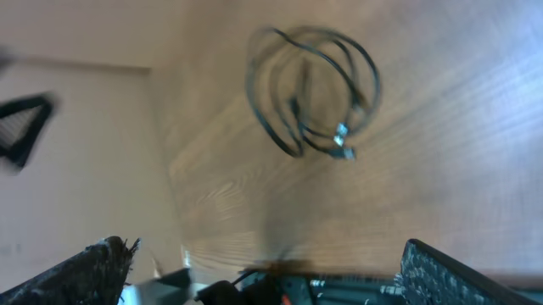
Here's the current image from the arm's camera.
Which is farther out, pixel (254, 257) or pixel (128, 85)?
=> That's pixel (128, 85).
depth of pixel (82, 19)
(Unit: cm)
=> The depth is 76.4 cm.
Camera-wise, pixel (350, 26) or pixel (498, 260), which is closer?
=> Should be pixel (498, 260).
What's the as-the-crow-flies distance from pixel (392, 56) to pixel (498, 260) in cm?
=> They're about 22.9 cm apart.
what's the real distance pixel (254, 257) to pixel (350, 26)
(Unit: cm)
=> About 49.8 cm apart.
